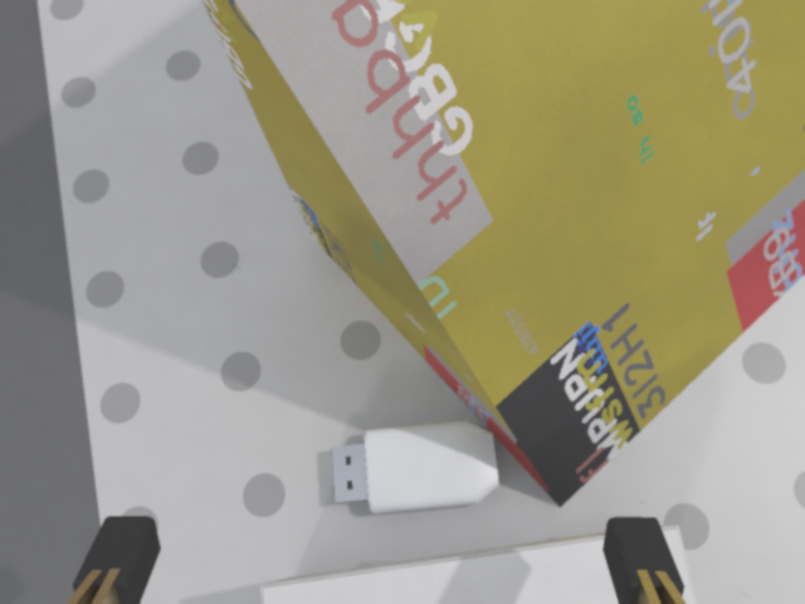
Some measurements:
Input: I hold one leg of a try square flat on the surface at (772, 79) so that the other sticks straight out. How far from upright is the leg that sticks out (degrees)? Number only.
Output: 53
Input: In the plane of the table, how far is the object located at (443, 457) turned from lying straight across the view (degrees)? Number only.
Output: 5
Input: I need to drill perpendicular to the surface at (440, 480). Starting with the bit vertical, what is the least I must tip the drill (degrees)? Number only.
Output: 0
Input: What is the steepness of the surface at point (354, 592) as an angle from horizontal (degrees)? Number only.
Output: 0
